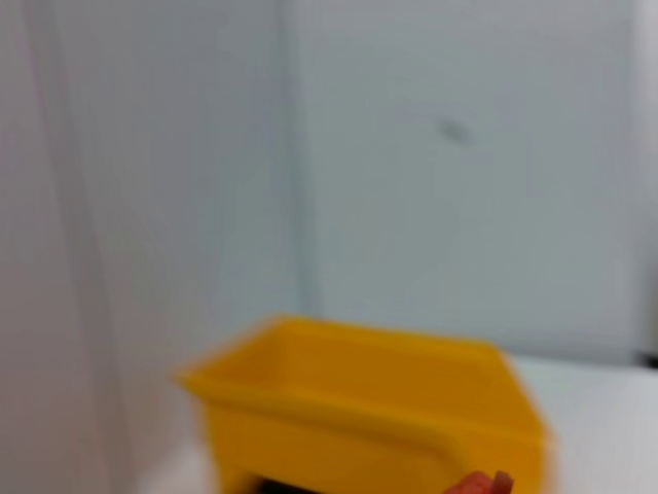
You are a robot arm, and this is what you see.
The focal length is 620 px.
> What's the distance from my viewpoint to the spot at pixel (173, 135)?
0.526 m or so.
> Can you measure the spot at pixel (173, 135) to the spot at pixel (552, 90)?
0.342 m
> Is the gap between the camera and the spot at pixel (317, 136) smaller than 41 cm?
no
